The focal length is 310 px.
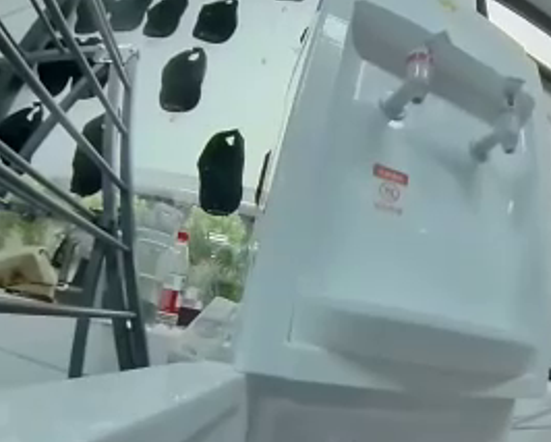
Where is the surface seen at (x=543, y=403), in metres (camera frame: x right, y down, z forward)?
(0.596, 0.384, 0.459)

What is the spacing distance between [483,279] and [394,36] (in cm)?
25.8

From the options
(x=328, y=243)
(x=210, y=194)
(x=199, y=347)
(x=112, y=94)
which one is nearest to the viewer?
(x=328, y=243)

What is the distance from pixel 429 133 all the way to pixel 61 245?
2.256ft

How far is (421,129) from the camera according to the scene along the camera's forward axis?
28.8 centimetres

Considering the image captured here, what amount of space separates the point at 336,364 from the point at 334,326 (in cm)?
2.4

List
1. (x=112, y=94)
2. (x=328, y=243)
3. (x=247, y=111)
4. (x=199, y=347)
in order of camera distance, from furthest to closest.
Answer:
(x=247, y=111) → (x=112, y=94) → (x=199, y=347) → (x=328, y=243)

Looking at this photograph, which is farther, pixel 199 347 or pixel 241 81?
pixel 241 81

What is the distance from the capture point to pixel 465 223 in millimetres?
265

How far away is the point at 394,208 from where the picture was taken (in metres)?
0.254

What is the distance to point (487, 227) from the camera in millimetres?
269

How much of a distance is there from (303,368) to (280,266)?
0.211 ft

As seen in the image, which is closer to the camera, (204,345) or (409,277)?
(409,277)

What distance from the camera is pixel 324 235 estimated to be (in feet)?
0.771

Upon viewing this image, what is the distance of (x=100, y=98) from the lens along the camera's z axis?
0.453 meters

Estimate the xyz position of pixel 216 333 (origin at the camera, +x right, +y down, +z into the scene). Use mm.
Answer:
(-93, 166, 456)

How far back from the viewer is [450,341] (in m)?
0.177

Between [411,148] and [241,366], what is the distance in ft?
0.781

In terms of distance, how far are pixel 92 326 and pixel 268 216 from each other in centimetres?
41.6

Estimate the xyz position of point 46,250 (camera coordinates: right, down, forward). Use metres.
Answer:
(-0.490, 0.040, 0.618)

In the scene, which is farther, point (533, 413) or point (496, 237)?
point (533, 413)

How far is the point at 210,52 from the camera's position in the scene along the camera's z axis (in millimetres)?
1078

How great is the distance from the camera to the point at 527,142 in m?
0.301
